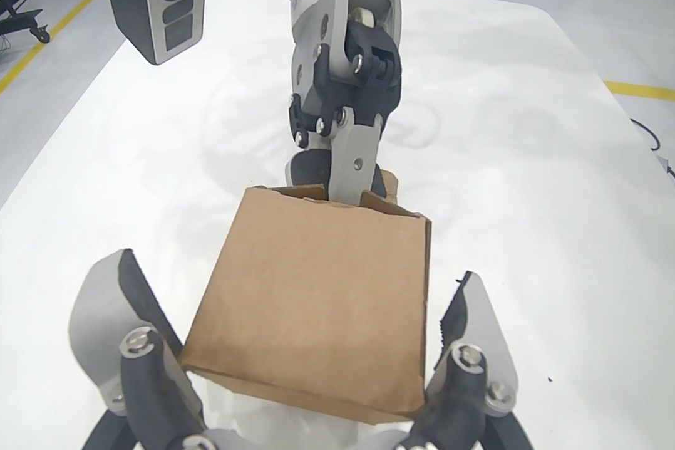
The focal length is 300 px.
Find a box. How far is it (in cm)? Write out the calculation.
Position in the image: (315, 303)
Endpoints: (213, 271), (425, 321)
Size in pixels = sqrt((425 - 213)**2 + (321 - 271)**2) = 218 px
Physical size ~ 7.8 cm
Distance = focal length * physical size / size in pixels = 300 * 7.8 / 218 = 10.7 cm
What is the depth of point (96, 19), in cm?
184.6
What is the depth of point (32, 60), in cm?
161.9
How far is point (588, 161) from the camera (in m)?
0.261
